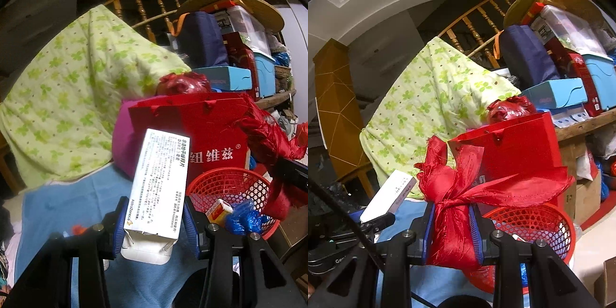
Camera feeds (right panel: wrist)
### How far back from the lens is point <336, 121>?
I'd estimate 100.9cm.

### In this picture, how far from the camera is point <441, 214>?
Looks like 9.9cm.

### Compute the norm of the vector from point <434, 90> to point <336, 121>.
Close to 102.7cm.

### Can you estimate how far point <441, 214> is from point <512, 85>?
Close to 72.0cm.

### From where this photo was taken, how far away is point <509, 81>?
It's about 66.0cm away.

